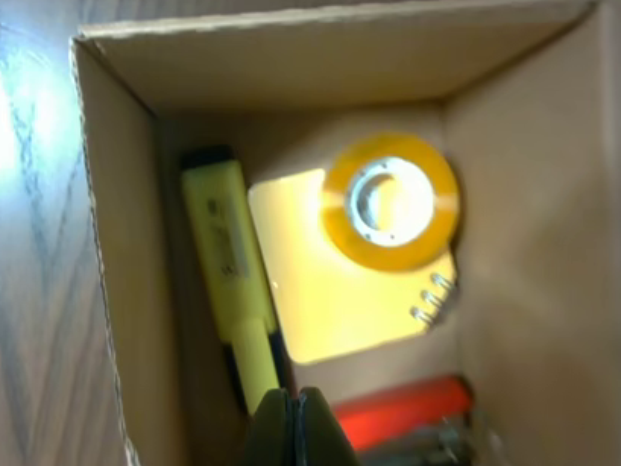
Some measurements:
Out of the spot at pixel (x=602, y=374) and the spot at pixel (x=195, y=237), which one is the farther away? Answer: the spot at pixel (x=195, y=237)
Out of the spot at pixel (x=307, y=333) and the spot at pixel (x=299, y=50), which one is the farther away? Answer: the spot at pixel (x=307, y=333)
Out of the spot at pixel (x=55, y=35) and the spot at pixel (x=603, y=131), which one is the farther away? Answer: the spot at pixel (x=55, y=35)
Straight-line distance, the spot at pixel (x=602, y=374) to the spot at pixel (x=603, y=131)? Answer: approx. 7.1 cm
